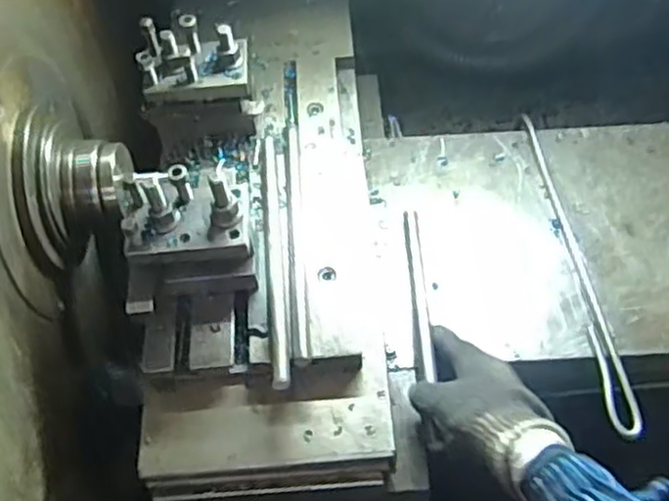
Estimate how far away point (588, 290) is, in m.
0.714
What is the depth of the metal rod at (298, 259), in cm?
63.5
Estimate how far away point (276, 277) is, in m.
0.616
